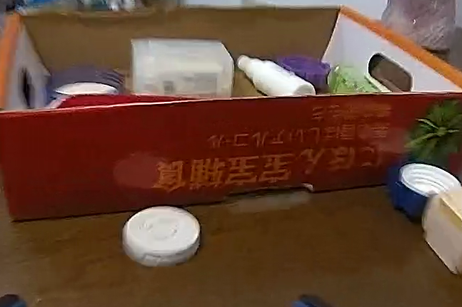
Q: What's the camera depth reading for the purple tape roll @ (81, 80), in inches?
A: 18.9 inches.
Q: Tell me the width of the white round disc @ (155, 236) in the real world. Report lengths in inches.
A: 1.6 inches.
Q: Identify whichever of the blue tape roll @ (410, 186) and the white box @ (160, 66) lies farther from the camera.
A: The white box.
